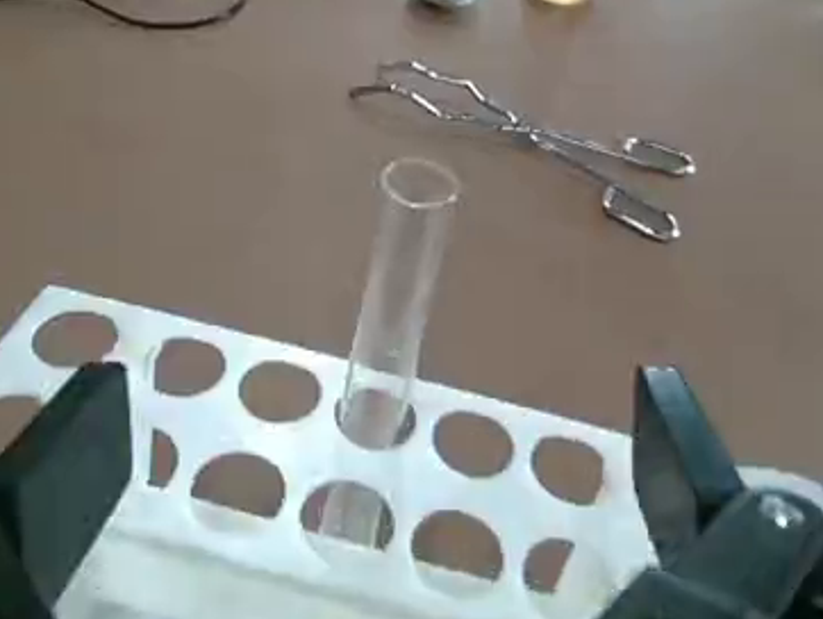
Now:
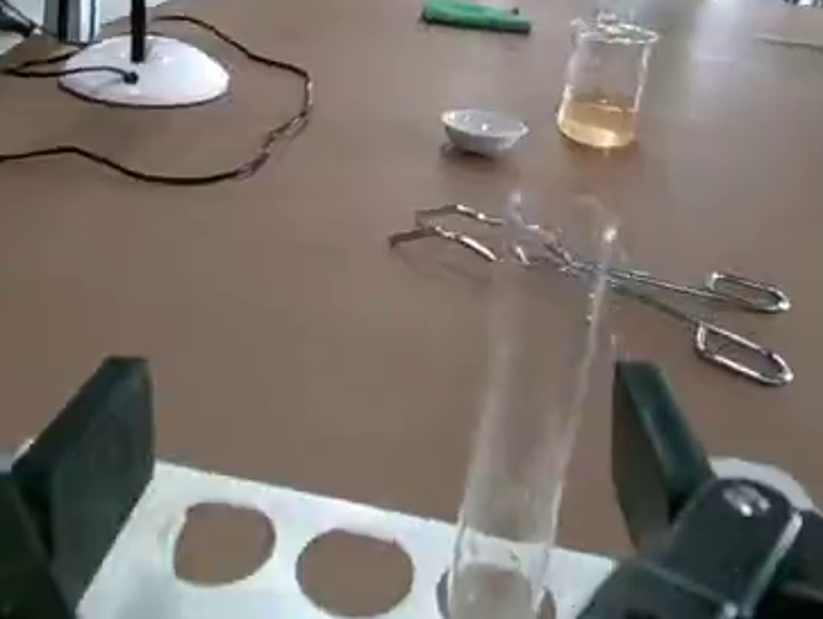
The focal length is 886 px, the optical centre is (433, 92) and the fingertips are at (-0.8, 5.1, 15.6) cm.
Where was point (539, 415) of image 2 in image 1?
[412, 276]
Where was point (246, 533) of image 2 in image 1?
[206, 359]
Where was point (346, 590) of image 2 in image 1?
[273, 404]
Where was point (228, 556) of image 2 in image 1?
[192, 375]
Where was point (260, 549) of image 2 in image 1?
[215, 371]
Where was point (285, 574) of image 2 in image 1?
[231, 391]
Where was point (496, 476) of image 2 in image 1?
[377, 324]
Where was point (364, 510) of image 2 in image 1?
[293, 349]
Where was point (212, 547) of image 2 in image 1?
[181, 368]
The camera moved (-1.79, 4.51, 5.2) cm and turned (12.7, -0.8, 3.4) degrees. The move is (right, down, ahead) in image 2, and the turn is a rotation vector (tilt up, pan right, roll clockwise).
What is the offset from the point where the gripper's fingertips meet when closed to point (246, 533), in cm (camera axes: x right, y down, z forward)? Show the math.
Match in image 1: (206, 359)
Lens distortion: small
With the camera's turn undone = (206, 359) rotated by (-12.7, 0.8, -3.4) degrees = (221, 606)
Disparity in y = 606 − 533 = 73 px
Pixels from centre = 606 − 92 = 514 px
Depth = (focal length × move down − pixels from centre × move ahead) ÷ disparity = (886 × 4.51 − 514 × 5.2) ÷ 73 = (3995.86 − 2672.8) ÷ 73 = 1323.06 ÷ 73 = 18.1 cm
Right of the camera ≈ -3.9 cm
Down from the camera ≈ 9.1 cm
From the fingertips = (right, down, depth) − fingertips = (-3.9, 9.1, 18.1) − (-0.8, 5.1, 15.6) = (-3.1, 4.0, 2.5) cm
Between the fingers? no
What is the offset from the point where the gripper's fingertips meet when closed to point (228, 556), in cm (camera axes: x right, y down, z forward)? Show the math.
Match in image 1: (192, 375)
Lens distortion: small
With the camera's turn undone = (192, 375) rotated by (-12.7, 0.8, -3.4) degrees = (206, 626)
Disparity in y = 626 − 556 = 70 px
Pixels from centre = 626 − 92 = 534 px
Depth = (focal length × move down − pixels from centre × move ahead) ÷ disparity = (886 × 4.51 − 534 × 5.2) ÷ 70 = (3995.86 − 2776.8) ÷ 70 = 1219.06 ÷ 70 = 17.4 cm
Right of the camera = (x − centre x) × depth ÷ focal length = (228 − 433) × 17.4 ÷ 886 = -4.0 cm
Down from the camera = (y − centre y) × depth ÷ focal length = (556 − 92) × 17.4 ÷ 886 = 9.1 cm
From the fingertips = (right, down, depth) − fingertips = (-4.0, 9.1, 17.4) − (-0.8, 5.1, 15.6) = (-3.2, 4.0, 1.8) cm
Between the fingers? no
